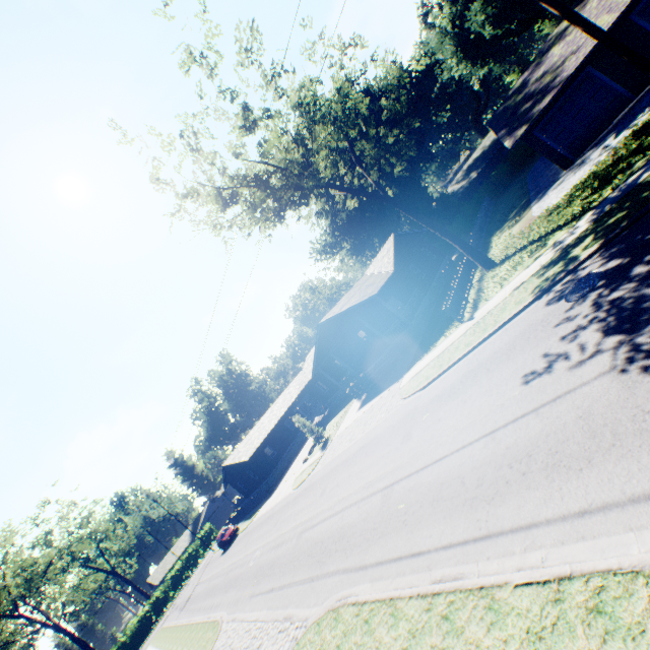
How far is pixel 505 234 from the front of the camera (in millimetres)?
22203

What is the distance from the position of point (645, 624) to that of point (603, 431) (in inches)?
111

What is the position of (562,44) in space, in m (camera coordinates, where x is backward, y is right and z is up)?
(-18.62, 13.59, 16.09)

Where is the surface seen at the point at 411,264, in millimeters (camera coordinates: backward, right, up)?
(-29797, 7961, 5540)

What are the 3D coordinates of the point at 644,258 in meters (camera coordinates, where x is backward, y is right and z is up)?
(-7.61, 7.48, 1.56)

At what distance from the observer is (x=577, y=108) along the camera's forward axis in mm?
17984

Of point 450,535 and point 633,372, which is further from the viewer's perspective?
point 450,535

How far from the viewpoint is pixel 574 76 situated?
1742 cm

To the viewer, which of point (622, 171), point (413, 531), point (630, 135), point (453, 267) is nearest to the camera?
point (413, 531)

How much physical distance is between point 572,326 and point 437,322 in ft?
45.1

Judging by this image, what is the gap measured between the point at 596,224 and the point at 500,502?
9.74 metres

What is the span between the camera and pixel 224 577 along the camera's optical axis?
26.8 m

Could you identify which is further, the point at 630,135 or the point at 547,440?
the point at 630,135

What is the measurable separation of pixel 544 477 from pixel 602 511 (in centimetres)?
125

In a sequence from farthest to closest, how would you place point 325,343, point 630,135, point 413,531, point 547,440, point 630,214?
point 325,343 → point 630,135 → point 630,214 → point 413,531 → point 547,440

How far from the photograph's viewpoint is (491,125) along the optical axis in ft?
75.5

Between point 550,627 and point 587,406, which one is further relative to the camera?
point 587,406

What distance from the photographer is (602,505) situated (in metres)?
4.70

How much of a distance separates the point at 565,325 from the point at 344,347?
26193 mm

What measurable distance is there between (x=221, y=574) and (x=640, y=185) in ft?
124

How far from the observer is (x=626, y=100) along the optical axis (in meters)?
17.0

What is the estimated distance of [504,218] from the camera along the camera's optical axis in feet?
85.7

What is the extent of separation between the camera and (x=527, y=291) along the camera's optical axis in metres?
11.9
